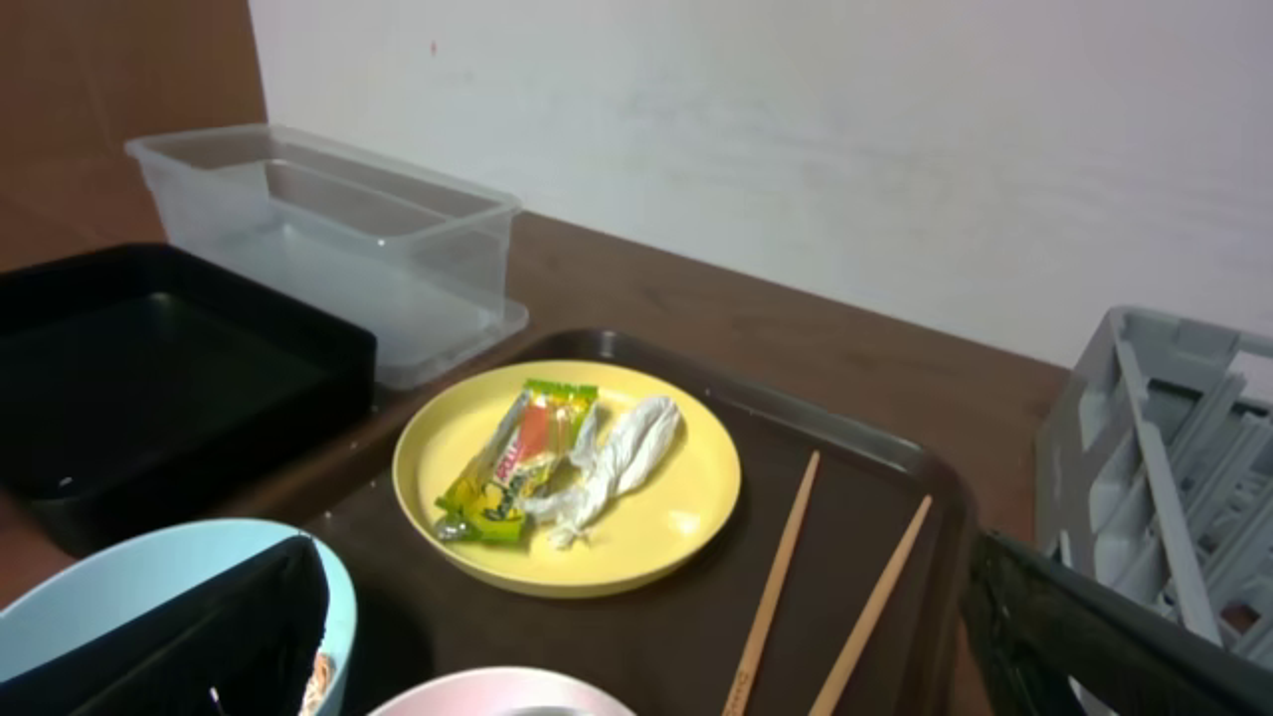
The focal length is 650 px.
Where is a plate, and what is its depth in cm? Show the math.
Location: (665, 518)
Edge pixels: (394, 479), (738, 479)
Size in the image = 738 - 394 = 344 px
Physical size ~ 18.0 cm
Depth = focal length * physical size / size in the image = 650 * 18.0 / 344 = 34.0 cm
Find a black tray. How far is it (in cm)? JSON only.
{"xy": [183, 376], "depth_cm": 41.1}
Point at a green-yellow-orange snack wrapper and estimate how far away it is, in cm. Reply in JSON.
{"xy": [514, 464], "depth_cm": 36.0}
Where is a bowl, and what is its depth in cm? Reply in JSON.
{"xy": [134, 575], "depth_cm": 24.1}
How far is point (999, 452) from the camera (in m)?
0.427
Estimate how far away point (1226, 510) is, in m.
0.353
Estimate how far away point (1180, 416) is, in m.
0.408
